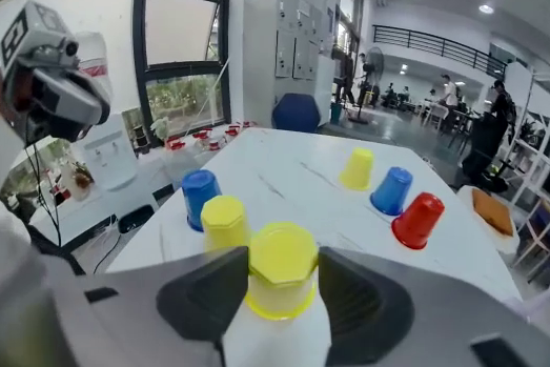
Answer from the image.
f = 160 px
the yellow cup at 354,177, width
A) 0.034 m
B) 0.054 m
B) 0.054 m
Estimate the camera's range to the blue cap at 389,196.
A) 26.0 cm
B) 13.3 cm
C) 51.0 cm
A) 26.0 cm
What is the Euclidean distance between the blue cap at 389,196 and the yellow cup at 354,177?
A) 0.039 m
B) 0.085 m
B) 0.085 m
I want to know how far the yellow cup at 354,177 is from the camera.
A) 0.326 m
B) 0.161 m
A) 0.326 m
